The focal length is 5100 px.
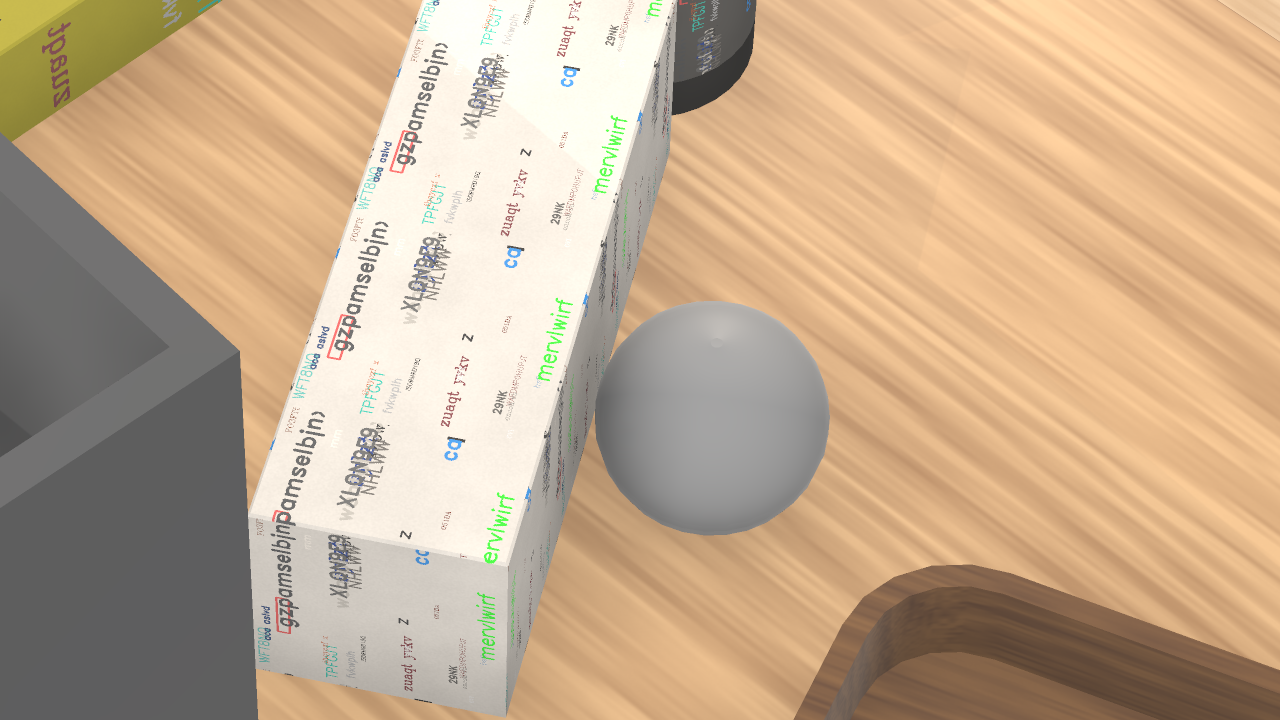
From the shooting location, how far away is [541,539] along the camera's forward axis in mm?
1424

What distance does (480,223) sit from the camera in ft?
4.728

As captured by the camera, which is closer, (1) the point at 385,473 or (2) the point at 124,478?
(2) the point at 124,478

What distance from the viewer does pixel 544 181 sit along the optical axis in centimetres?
145.2

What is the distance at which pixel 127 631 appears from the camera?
126.0cm

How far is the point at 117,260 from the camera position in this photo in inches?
48.57

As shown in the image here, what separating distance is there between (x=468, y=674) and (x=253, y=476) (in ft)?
0.346

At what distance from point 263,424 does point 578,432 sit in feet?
0.311

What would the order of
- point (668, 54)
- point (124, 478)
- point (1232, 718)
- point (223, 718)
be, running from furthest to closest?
1. point (668, 54)
2. point (1232, 718)
3. point (223, 718)
4. point (124, 478)

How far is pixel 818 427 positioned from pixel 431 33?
168mm

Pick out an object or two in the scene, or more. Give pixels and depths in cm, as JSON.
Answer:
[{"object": "box", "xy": [462, 348], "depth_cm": 141.2}]

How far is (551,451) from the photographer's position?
1410mm

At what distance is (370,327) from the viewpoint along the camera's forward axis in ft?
4.644

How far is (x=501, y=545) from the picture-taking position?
1369 mm

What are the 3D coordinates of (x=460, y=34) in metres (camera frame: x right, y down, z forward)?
(-0.052, -0.095, 1.487)

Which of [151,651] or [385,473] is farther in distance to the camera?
[385,473]

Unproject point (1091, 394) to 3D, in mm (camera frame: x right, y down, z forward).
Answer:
(133, 10, 1500)

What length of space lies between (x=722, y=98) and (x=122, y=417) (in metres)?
0.407
